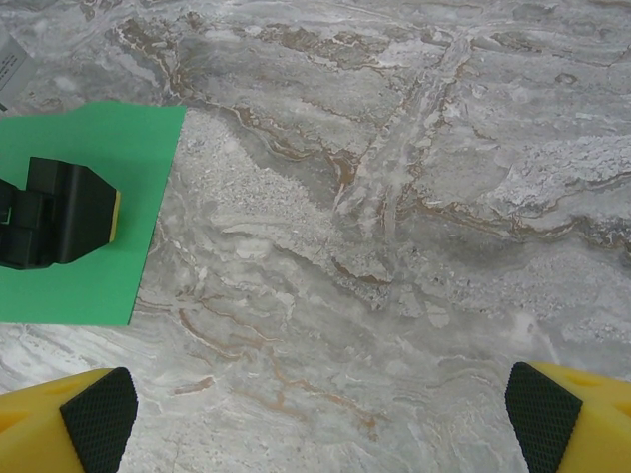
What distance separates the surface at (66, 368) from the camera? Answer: 24.7 centimetres.
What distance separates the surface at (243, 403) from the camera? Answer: 22.2 centimetres.
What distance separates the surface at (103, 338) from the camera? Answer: 25.2 centimetres.
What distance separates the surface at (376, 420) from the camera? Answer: 20.8 centimetres.
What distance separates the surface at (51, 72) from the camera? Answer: 38.3 centimetres.
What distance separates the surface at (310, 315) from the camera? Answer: 23.8 centimetres.
